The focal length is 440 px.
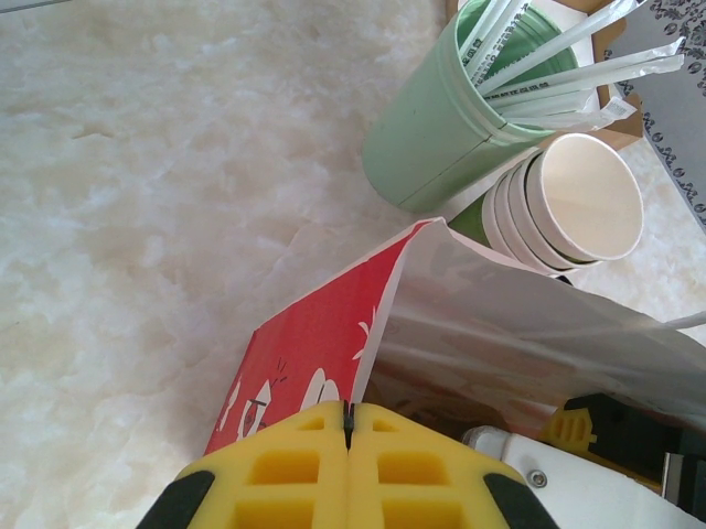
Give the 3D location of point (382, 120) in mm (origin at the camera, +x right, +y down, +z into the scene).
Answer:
(31, -126, 370)

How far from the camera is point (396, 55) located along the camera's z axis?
1.484 feet

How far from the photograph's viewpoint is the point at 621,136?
466 mm

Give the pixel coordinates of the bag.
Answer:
(314, 342)

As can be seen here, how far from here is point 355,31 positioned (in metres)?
0.44

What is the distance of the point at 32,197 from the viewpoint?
31.2cm

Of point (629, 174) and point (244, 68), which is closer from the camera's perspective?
point (629, 174)

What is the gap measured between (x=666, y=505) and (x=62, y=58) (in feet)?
1.48

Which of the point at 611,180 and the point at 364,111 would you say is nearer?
the point at 611,180

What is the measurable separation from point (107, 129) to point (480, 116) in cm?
28.2

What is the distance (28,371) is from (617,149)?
602 millimetres

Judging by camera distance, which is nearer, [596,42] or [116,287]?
[116,287]

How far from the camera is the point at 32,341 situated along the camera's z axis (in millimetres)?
293

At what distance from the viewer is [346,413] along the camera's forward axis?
85mm

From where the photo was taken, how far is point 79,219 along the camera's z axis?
1.047 feet

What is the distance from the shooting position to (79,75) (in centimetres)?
34.2

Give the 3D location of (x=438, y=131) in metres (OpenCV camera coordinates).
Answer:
(0.065, -0.096, 0.305)

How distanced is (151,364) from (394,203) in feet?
0.81
